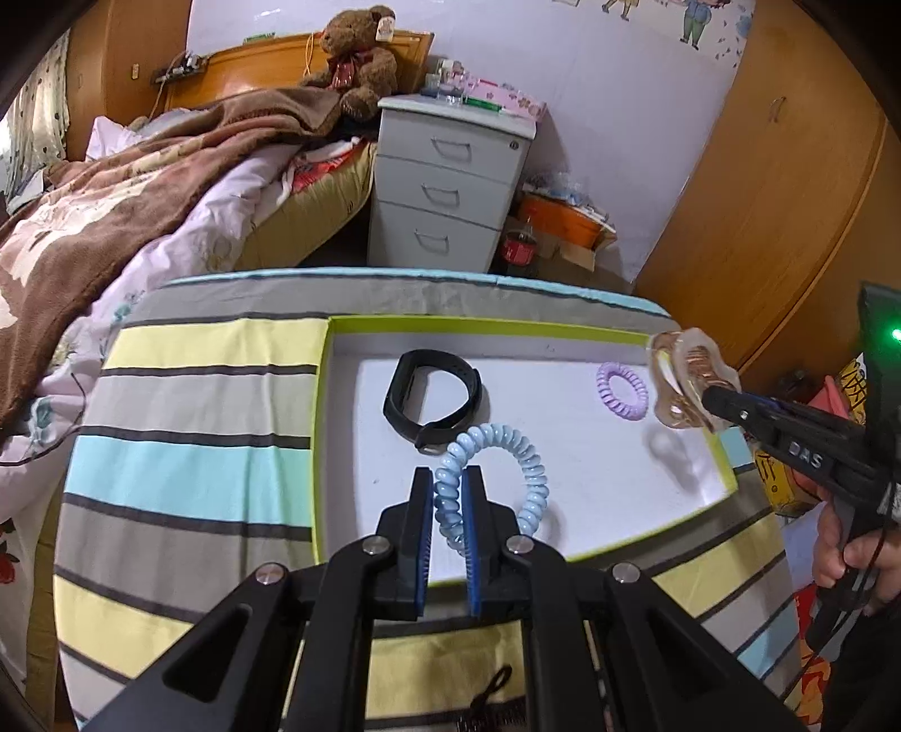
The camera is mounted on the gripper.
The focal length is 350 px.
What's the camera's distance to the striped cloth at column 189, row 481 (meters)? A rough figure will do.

0.15 m

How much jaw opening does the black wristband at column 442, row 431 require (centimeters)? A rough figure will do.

5 cm

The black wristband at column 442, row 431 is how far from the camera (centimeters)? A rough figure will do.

18 cm

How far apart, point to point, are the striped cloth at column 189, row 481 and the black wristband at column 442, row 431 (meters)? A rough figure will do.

0.15 m

